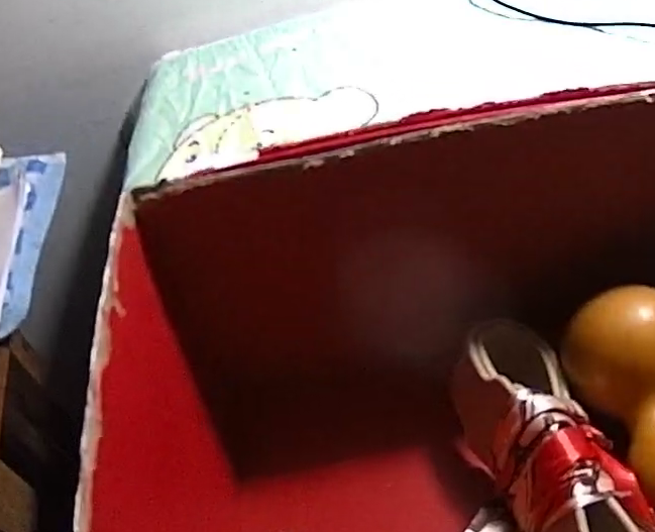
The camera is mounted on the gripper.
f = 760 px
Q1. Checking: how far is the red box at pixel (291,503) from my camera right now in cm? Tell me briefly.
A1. Somewhere near 31.1 centimetres.

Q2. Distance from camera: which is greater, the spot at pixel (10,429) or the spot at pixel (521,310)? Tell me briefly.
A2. The spot at pixel (10,429).

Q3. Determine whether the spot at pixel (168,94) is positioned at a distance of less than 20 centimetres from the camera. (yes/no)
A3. no

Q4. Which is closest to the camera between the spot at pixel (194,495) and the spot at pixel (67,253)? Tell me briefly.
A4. Closer: the spot at pixel (194,495)

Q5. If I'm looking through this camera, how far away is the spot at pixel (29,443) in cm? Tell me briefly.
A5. Maybe 57.9 centimetres.

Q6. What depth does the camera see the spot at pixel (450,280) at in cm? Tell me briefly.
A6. 30.5 centimetres or so.

